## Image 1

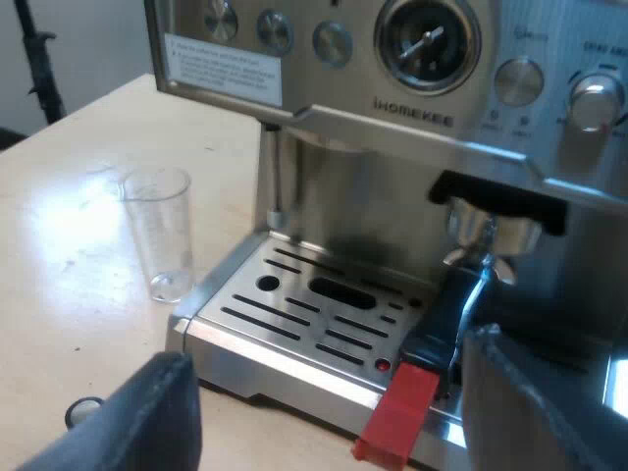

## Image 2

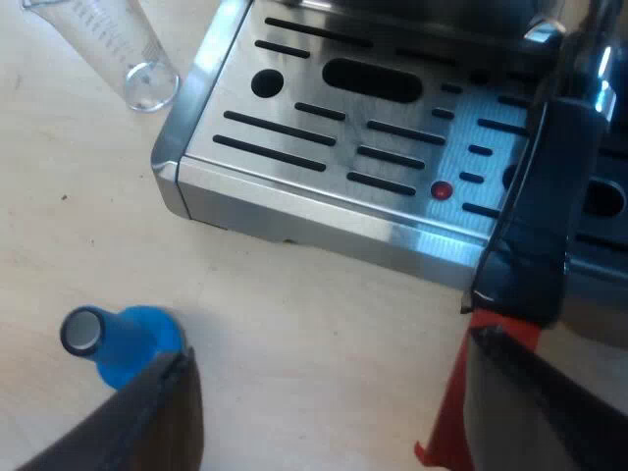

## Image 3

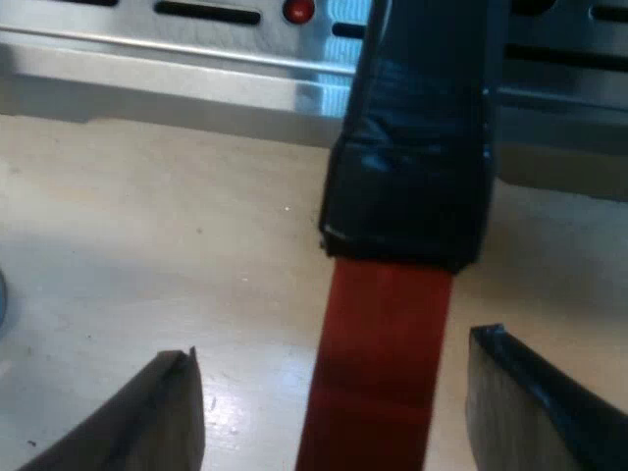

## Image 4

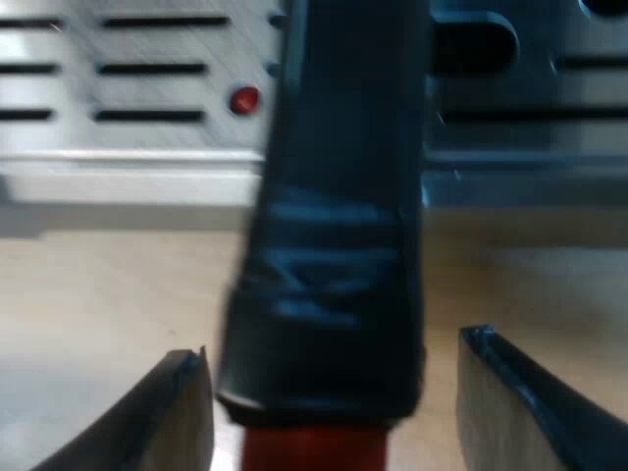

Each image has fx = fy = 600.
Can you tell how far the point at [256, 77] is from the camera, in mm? ~190 mm
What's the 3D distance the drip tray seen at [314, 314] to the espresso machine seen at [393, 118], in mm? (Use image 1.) ~198 mm
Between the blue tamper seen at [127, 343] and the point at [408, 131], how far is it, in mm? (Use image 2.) ~183 mm
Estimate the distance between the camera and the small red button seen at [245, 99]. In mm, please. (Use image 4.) ~190 mm
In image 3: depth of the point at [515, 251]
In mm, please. ~252 mm
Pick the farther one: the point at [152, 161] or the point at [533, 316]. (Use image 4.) The point at [533, 316]
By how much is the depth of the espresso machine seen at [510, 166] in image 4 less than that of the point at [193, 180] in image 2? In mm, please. 146 mm
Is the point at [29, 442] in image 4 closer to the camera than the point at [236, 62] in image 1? Yes
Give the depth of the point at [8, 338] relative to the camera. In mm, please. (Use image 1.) ~492 mm
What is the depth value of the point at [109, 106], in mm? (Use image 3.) ~228 mm
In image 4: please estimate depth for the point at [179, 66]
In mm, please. ~192 mm
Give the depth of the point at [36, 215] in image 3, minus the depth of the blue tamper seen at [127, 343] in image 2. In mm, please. -48 mm
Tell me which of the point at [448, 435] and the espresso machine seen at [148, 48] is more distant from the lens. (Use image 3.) The point at [448, 435]
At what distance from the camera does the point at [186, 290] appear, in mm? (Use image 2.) ~366 mm
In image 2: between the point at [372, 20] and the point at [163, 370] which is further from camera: The point at [372, 20]
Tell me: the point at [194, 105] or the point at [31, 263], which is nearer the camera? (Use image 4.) The point at [194, 105]
